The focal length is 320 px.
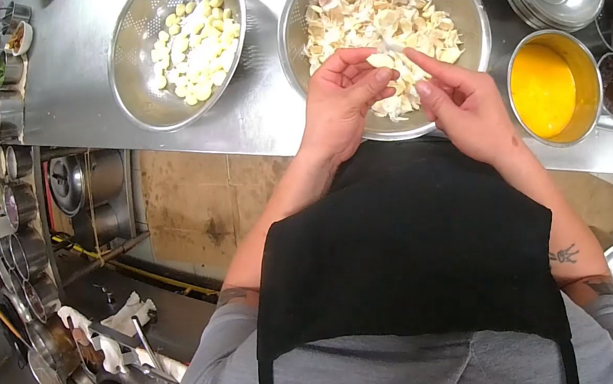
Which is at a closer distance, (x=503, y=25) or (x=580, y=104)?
(x=580, y=104)

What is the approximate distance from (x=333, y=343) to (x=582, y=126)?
465mm

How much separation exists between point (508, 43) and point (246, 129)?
0.48m

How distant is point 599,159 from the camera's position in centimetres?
43.6

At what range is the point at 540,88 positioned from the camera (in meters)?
0.39

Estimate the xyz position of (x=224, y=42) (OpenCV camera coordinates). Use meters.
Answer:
(-0.152, -0.247, 0.498)

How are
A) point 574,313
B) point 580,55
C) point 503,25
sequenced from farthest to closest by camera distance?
point 503,25 → point 580,55 → point 574,313

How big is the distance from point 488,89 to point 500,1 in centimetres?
31.5

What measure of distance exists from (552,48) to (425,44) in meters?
0.22

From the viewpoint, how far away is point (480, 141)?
0.27 m

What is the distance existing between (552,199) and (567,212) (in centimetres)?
2.8

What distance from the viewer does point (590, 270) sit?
0.26 meters

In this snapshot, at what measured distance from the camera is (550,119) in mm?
397

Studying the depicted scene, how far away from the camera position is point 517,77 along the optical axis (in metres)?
0.40

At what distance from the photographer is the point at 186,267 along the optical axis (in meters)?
1.56

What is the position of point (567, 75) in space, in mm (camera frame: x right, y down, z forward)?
(415, -189, 368)

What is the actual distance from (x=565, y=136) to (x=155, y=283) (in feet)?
5.38

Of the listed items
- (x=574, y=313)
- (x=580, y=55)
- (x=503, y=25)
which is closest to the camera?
(x=574, y=313)

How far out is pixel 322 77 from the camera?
34.2cm

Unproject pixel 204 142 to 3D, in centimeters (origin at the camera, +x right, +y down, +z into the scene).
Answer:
(-19.3, -8.6, 57.4)

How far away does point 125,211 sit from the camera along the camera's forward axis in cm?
140.3

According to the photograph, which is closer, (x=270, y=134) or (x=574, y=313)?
(x=574, y=313)
